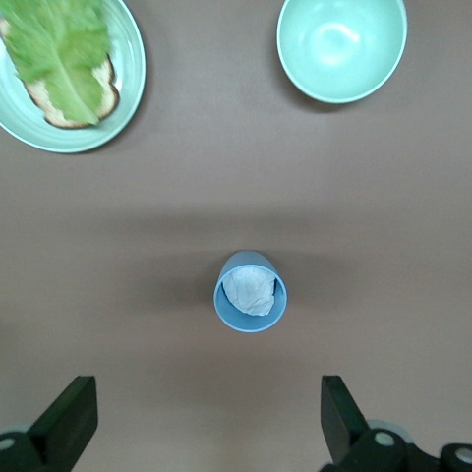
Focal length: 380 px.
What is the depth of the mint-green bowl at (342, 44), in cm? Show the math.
Actual size: about 13.1 cm
Edge pixels: (277, 52), (403, 52)
Apparent size = 403 - 277 = 126 px
Depth = focal length * actual size / apparent size = 380 * 13.1 / 126 = 39.5 cm
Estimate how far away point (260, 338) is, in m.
0.538
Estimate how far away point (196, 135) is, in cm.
46.8
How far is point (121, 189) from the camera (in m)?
0.483
